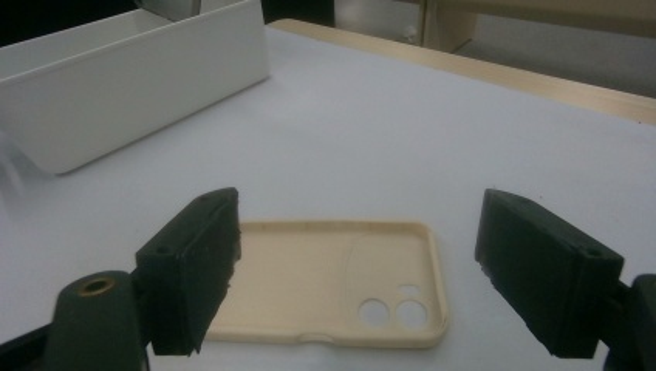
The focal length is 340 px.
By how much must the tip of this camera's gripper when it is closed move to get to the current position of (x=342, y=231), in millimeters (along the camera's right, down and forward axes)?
(2, 25, 121)

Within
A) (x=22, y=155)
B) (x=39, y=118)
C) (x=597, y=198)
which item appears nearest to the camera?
(x=597, y=198)

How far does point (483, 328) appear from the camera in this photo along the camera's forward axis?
17.5cm

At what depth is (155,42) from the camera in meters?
0.313

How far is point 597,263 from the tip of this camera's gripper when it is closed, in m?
0.066

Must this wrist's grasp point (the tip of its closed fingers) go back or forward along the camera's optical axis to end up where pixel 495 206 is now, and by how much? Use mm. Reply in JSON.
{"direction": "back", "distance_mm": 25}

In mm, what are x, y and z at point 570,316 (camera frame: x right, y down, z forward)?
(48, 26, 66)

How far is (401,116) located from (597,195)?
0.556 feet

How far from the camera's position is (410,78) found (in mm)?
388

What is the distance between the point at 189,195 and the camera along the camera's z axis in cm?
27.8

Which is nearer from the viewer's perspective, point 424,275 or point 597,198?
point 424,275

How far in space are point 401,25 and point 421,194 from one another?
2.037 m

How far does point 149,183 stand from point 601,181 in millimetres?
357

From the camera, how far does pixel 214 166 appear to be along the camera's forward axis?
0.997ft

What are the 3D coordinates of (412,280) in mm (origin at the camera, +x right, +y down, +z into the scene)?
(50, 57, 199)

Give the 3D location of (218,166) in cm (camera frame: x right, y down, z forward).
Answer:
(-9.8, -1.7, 30.3)

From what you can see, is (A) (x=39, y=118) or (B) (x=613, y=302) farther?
(A) (x=39, y=118)

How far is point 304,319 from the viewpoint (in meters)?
0.189

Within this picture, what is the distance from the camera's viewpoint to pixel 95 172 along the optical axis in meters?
0.314

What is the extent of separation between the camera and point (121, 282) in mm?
61

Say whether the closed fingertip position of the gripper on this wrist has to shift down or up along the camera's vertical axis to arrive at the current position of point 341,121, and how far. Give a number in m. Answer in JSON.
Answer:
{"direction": "up", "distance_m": 0.070}

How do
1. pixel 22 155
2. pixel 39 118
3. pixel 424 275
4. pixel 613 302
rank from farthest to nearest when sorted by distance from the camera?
pixel 22 155, pixel 39 118, pixel 424 275, pixel 613 302

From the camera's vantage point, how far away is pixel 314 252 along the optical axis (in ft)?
0.729

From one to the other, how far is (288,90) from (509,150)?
24.3cm

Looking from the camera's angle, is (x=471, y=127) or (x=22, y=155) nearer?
(x=471, y=127)

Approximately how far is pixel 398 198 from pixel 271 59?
0.310 metres

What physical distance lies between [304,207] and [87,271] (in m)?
0.156
